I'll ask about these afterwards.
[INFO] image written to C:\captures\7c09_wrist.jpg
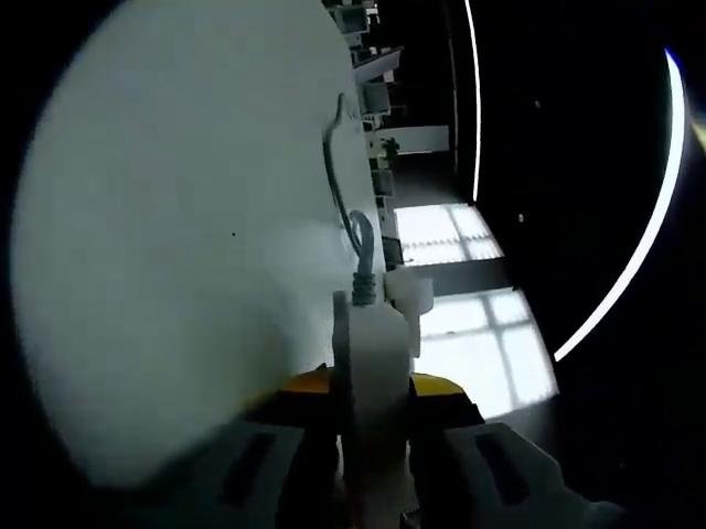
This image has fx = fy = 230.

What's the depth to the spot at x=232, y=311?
0.06m.
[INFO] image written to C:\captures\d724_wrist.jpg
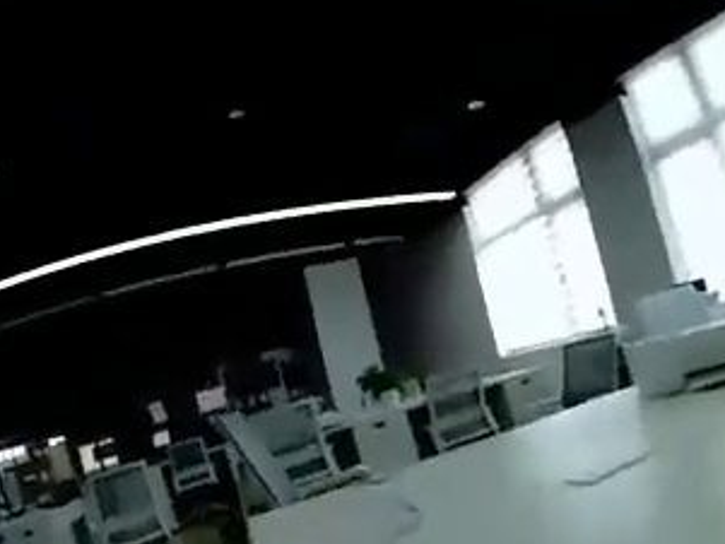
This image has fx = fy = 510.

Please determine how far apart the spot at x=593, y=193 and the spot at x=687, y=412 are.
2.91m.
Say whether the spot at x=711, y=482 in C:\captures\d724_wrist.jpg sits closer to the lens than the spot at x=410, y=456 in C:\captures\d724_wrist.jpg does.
Yes.
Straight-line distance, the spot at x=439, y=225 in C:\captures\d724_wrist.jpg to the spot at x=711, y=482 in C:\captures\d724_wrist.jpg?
5.18m.
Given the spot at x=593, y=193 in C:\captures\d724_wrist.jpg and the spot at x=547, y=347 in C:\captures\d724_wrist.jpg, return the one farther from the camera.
The spot at x=547, y=347 in C:\captures\d724_wrist.jpg.
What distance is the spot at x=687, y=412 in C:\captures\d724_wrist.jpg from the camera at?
0.82m.
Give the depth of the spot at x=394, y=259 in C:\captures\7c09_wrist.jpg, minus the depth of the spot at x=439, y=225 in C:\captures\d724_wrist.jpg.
-2.62m.
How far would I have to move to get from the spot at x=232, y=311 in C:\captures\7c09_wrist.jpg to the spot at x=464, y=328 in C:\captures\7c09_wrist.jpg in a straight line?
2.99m.
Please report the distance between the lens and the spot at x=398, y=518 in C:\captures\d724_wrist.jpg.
0.72m.
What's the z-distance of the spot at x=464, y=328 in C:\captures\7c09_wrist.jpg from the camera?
2.66m.
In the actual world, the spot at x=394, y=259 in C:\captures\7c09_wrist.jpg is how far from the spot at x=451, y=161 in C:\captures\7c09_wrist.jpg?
3.83m.
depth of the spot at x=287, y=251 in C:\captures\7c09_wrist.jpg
0.10m.
